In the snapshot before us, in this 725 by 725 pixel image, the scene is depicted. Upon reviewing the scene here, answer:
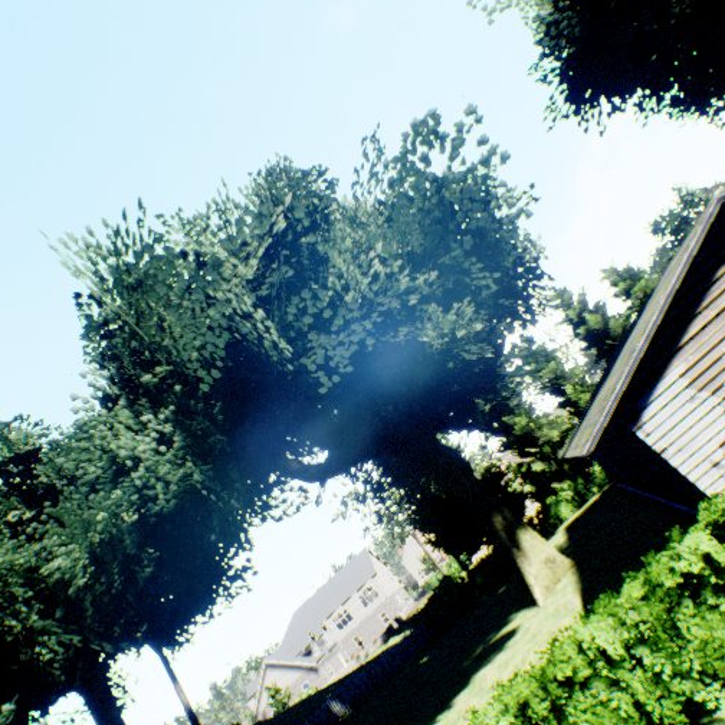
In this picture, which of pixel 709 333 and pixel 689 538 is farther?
pixel 709 333

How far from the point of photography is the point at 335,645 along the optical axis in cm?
6036

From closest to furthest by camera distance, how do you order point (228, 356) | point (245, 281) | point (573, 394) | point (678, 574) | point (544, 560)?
point (678, 574) → point (245, 281) → point (228, 356) → point (544, 560) → point (573, 394)

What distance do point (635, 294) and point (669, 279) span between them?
104 feet

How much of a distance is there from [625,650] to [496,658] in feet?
39.2

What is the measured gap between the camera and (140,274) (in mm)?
11343

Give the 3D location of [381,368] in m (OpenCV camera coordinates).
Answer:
(0.62, 0.26, 15.39)

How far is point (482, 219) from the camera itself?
17980mm

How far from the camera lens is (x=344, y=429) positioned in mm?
17873

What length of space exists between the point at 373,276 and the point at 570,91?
1299cm

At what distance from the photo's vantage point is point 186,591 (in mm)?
31281

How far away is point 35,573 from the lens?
27083 mm

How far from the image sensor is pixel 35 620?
2812 centimetres

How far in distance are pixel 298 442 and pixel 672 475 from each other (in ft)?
62.1

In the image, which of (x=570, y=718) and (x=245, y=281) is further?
(x=245, y=281)

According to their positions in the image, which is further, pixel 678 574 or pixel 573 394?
pixel 573 394

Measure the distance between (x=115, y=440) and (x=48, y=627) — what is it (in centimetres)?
1752

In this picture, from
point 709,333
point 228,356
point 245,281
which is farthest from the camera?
point 228,356

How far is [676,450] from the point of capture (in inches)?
429

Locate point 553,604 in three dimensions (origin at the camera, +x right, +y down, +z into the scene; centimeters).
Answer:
(723, 925, 1700)

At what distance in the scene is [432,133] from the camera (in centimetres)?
1883

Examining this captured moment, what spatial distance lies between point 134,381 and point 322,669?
166ft

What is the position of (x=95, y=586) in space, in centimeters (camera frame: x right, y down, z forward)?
(-1800, 1509, 2937)
